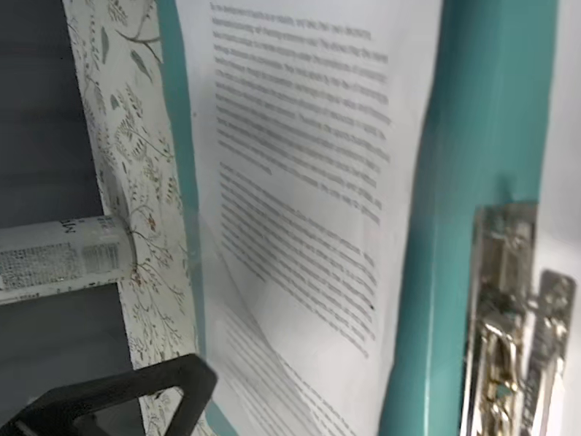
Operator: How far does the camera sit from the can at (x=22, y=264) (cm)? Just the number.
Robot: 44.8
Operator: Quick one: depth of the clip at (x=508, y=366) (cm)? Just the number.
Robot: 12.9
Operator: Find the depth of the surface at (x=6, y=323). [cm] Just the number.
Robot: 58.0
Operator: Estimate the real-world distance between the can at (x=22, y=264) and the clip at (x=508, y=366). [cm] Just the number.
Robot: 41.3
